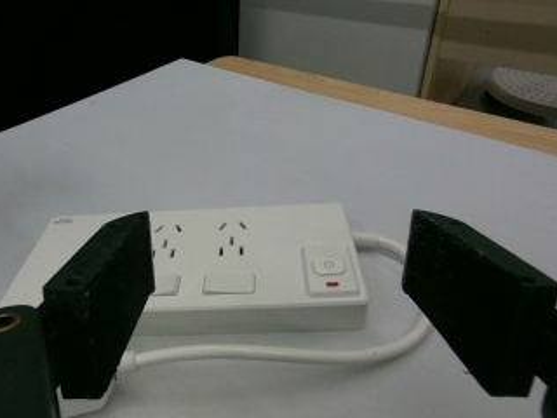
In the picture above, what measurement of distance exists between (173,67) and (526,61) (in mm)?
1140

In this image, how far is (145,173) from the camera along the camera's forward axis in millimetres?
347

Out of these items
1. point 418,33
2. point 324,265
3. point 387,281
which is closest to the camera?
point 324,265

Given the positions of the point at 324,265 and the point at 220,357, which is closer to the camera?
the point at 220,357

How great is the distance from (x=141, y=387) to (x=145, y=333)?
30 mm

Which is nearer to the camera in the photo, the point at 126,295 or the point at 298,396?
the point at 126,295

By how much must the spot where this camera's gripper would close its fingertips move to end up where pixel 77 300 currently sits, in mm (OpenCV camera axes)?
(-35, 10, -48)

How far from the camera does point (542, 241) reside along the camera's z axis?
0.888 feet

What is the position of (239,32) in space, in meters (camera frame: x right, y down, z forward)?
(-0.165, -0.737, 1.565)

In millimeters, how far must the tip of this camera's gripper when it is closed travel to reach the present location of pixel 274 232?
134

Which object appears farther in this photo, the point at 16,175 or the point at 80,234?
the point at 16,175

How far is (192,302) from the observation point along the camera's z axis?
0.206 m

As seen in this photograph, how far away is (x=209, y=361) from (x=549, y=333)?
0.558ft

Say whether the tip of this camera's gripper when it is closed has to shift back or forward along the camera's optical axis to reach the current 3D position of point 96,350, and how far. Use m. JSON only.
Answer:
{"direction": "back", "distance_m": 0.044}

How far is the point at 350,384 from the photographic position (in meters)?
0.196

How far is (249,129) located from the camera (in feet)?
1.327

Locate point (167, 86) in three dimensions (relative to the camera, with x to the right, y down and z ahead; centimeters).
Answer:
(-15.2, -16.8, 50.7)

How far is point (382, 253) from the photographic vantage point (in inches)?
10.37

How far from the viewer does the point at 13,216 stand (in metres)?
0.303

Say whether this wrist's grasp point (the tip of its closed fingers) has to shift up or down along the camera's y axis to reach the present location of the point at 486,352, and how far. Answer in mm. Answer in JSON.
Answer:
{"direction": "down", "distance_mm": 23}

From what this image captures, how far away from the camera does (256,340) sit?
0.215m

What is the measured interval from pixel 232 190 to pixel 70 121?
0.259 metres

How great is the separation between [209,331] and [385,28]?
1.375 meters

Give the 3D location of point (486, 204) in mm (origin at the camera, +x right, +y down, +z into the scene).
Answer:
(157, -3, 300)

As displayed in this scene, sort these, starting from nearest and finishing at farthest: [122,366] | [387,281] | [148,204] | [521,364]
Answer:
[521,364]
[122,366]
[387,281]
[148,204]

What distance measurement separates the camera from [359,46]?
1.399 meters

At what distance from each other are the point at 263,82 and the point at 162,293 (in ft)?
1.199
